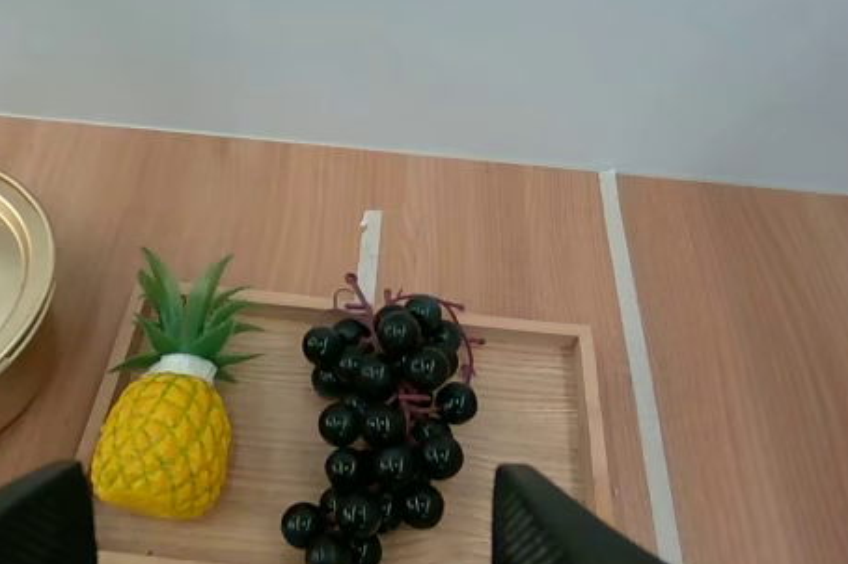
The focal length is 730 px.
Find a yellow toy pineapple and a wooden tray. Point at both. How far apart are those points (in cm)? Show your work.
Yellow toy pineapple: at (159, 464), depth ~ 30.8 cm
Wooden tray: at (537, 384), depth ~ 40.3 cm
Difference across the image ~ 18.4 cm
Depth difference = 40.3 - 30.8 = 9.5 cm
Straight-line distance = sqrt(difference across the image**2 + depth difference**2) = sqrt(18.4**2 + 9.5**2) = 20.7 cm
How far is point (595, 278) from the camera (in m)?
0.46
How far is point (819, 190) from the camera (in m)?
0.52
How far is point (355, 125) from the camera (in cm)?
50.1
